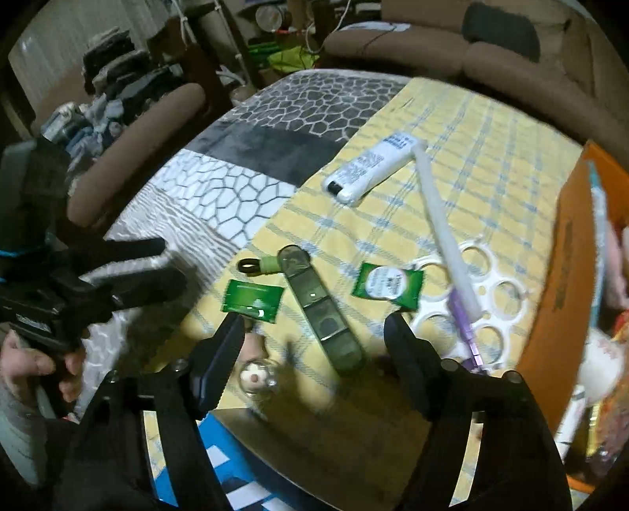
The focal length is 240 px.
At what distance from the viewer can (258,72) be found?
1157 millimetres

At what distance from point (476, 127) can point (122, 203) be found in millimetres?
1004

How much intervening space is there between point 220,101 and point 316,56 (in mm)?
597

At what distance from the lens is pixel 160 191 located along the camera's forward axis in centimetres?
35.2

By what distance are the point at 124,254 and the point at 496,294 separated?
317 mm

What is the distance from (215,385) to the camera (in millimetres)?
73

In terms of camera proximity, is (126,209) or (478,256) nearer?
(478,256)

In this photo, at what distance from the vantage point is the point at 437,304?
0.17 metres

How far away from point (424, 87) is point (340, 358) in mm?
466

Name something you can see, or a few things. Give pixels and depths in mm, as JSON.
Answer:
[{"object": "yellow checked cloth", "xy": [488, 141], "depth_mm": 246}]

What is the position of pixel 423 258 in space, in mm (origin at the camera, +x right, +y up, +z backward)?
(92, -2, -193)

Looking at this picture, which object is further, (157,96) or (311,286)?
(157,96)

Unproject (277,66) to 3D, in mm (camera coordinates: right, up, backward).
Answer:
(-207, 1090, -1092)

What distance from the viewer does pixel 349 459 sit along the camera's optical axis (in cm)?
12.9

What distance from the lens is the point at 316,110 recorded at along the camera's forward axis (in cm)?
35.7

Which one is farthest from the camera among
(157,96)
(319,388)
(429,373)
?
(157,96)

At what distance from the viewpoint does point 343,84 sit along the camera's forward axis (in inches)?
15.67

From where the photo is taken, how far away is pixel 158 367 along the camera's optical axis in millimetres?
195
